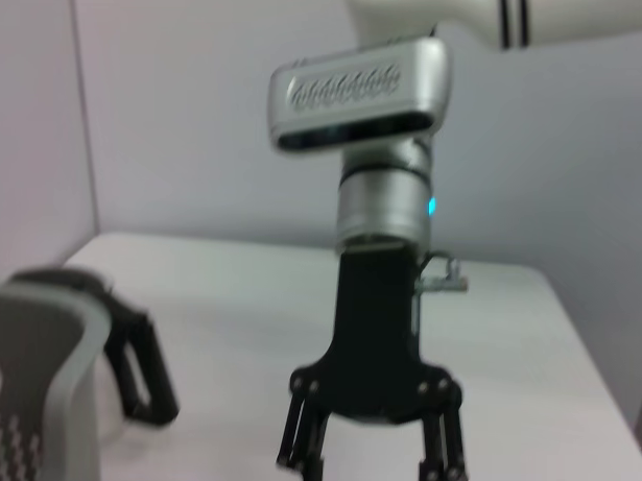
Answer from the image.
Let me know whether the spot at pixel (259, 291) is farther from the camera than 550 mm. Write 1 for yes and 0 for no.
1
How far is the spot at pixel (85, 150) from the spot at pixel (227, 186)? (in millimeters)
about 182 mm
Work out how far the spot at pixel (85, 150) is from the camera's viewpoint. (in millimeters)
about 808 mm
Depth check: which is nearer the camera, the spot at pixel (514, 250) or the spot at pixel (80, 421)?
the spot at pixel (80, 421)
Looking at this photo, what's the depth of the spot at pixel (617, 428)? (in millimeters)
about 530 mm
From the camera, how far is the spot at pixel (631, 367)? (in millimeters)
about 922 mm
